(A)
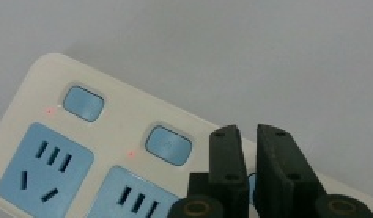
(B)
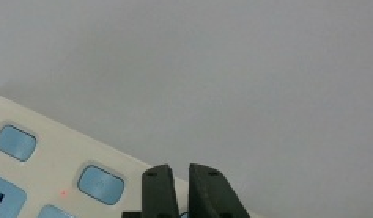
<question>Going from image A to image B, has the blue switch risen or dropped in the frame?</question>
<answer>dropped</answer>
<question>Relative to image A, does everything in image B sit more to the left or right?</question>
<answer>left</answer>
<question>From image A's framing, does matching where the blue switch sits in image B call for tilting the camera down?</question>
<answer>no</answer>
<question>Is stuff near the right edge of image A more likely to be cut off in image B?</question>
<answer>no</answer>
